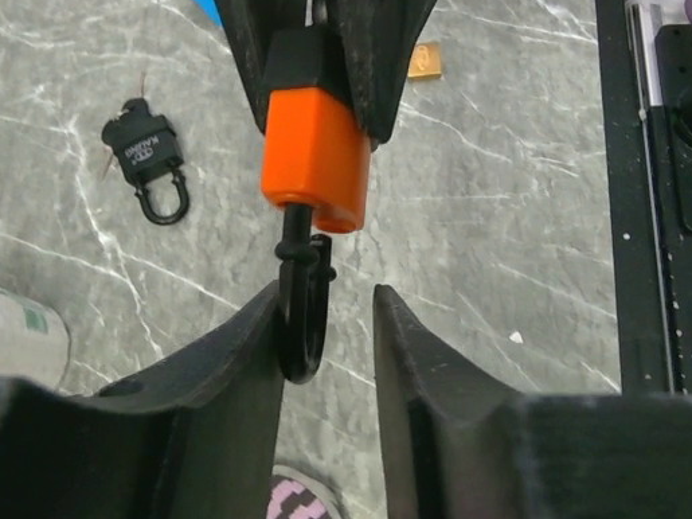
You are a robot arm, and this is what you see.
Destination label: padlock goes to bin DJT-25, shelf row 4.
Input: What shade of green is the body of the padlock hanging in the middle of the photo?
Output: Orange
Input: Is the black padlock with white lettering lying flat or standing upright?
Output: It is lying flat on the surface.
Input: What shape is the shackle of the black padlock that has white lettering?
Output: It is shaped like a U.
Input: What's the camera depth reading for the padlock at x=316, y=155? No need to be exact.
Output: Around 0.12 m.
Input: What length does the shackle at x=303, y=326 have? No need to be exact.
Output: 0.04 m, roughly.
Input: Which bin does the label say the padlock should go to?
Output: The padlock should go to bin DJT-25.
